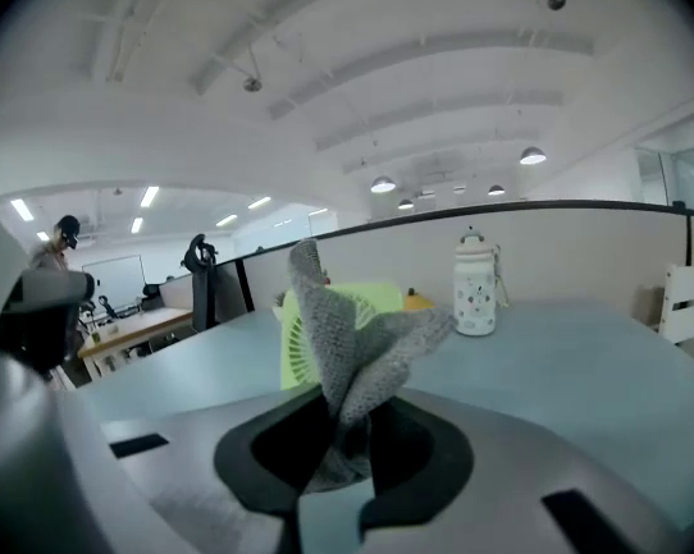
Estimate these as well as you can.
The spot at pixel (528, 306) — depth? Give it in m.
0.359 meters
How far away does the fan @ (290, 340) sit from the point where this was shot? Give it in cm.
19.6 centimeters
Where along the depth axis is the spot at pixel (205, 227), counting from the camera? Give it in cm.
464.3 centimeters
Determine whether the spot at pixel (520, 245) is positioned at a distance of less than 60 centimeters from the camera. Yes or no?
yes
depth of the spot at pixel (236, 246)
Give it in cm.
579.4 centimeters
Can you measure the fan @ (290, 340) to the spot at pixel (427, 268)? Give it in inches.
16.5 inches
